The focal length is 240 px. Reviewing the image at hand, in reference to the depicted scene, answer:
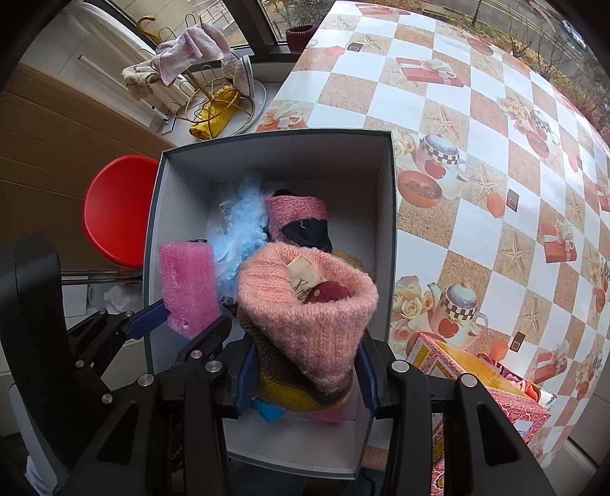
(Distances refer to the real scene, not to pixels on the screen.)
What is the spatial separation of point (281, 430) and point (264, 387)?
16.4cm

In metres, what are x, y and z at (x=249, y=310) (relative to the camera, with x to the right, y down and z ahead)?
(-0.021, 0.018, 0.081)

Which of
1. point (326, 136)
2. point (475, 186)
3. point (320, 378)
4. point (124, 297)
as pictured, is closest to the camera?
point (320, 378)

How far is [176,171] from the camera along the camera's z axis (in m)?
0.201

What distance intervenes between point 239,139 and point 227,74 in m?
0.914

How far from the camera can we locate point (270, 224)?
0.650ft

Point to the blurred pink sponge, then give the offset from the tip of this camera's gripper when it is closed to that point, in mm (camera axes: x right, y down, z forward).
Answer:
[187,282], offset (-84, -21, 17)

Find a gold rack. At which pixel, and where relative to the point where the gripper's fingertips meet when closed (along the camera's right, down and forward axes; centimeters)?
(199, 84), offset (-42.1, -71.9, 52.2)

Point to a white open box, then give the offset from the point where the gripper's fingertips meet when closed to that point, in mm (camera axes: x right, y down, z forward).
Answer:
[275,160], offset (-31, -130, 76)

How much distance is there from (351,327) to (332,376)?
0.079ft

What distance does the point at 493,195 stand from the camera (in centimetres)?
20.8

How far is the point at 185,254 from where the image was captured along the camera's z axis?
14.4 centimetres

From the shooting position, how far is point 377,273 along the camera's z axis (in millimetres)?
206

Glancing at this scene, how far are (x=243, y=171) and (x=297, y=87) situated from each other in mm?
154

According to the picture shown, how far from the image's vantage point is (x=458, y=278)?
0.217 m

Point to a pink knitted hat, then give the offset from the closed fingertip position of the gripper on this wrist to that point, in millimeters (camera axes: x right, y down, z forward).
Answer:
(305, 317), offset (-2, -18, -54)

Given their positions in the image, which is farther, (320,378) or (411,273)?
(411,273)

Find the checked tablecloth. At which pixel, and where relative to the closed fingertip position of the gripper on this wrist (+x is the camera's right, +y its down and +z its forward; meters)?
(496, 172), offset (0.234, -0.147, 0.078)

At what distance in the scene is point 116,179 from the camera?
437 millimetres

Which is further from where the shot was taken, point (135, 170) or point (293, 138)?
point (135, 170)

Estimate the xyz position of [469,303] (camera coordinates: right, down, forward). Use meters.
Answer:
(0.180, 0.048, 0.213)

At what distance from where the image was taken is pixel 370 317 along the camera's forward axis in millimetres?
85
